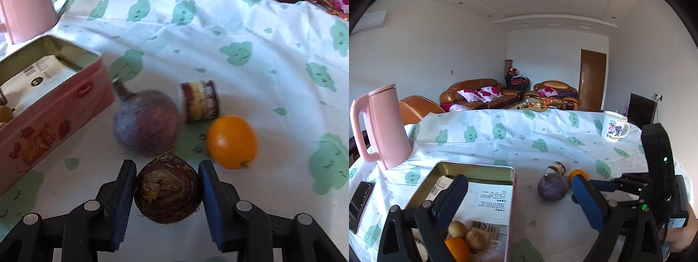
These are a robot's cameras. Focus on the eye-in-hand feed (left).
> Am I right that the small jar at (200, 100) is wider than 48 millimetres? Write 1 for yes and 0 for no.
0
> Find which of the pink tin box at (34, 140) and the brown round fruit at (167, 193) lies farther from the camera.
The pink tin box is further.
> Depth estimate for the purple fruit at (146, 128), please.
131 millimetres from the camera.
